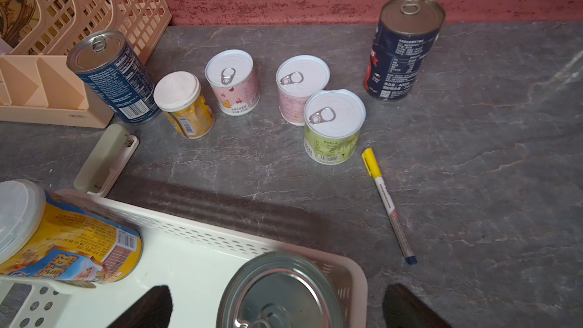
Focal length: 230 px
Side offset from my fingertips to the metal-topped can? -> Right 0.006 m
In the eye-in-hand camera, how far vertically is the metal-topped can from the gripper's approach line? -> Down 0.066 m
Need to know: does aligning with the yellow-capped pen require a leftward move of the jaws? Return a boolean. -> False
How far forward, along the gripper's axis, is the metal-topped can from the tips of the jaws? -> Approximately 0.035 m
